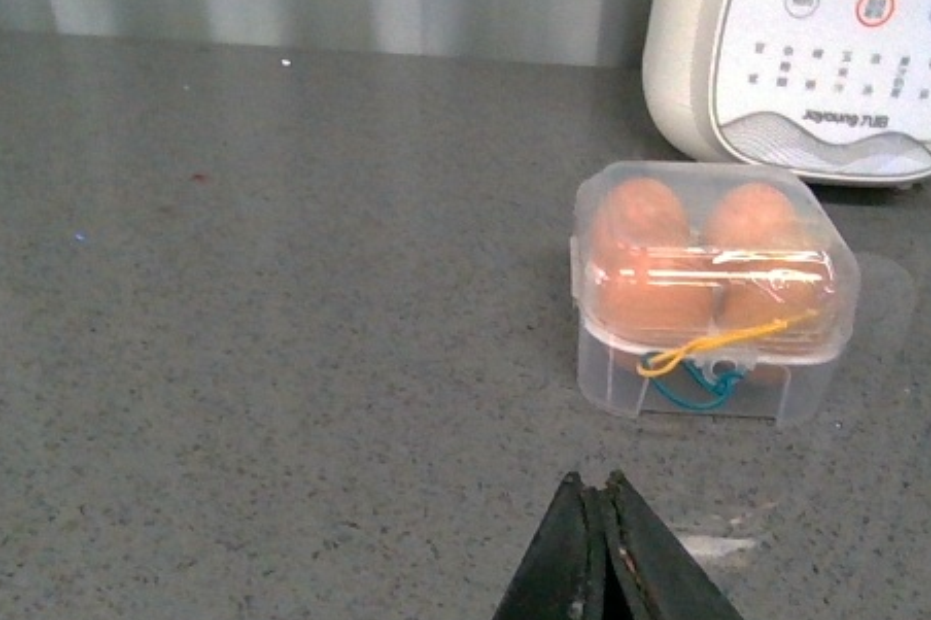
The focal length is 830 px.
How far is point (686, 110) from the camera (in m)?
0.480
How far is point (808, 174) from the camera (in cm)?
46.5
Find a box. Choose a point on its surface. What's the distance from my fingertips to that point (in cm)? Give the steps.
Where the fingertips would meet: at (580, 503), depth ≈ 10.2 cm
Box: at (717, 277), depth ≈ 28.3 cm
Ahead = object depth − fingertip depth = 28.3 − 10.2 = 18.1 cm
Right of the fingertips ≈ 6.3 cm
Down from the fingertips ≈ -3.9 cm
Straight-line distance = √(ahead² + right² + down²) = √(18.1² + 6.3² + (-3.9)²) = 19.6 cm
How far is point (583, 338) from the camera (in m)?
0.306
